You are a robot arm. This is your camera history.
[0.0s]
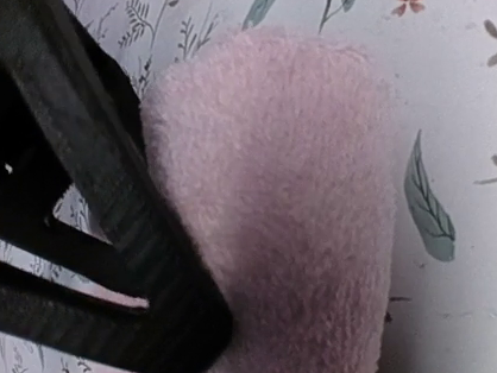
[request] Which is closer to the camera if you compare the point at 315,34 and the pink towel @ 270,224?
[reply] The nearer one is the pink towel @ 270,224.
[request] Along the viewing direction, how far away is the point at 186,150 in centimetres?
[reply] 7.2 cm.
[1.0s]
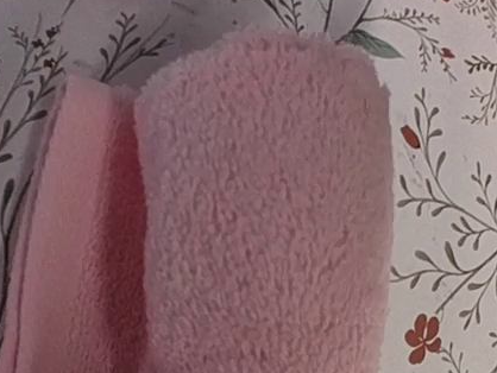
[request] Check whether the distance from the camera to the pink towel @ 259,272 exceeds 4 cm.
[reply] Yep.
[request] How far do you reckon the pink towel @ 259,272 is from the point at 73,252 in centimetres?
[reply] About 6.1 cm.
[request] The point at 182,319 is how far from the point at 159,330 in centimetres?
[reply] The distance is about 0.6 cm.
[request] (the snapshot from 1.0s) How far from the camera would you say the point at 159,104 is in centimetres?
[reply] Close to 7.6 cm.
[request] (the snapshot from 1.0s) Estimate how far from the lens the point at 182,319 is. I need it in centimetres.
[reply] It's 6.8 cm away.
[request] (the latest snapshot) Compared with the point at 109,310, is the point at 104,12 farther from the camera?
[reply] Yep.
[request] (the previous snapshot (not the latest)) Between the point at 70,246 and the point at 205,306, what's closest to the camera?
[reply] The point at 205,306 is the nearer one.
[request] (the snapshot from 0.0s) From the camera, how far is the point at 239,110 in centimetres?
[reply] 7.2 cm.
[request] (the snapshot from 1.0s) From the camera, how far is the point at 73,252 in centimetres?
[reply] About 10.2 cm.
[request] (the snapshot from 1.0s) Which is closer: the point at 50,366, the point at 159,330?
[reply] The nearer one is the point at 159,330.
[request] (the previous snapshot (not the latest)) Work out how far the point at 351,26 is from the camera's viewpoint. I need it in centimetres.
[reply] 11.1 cm, roughly.
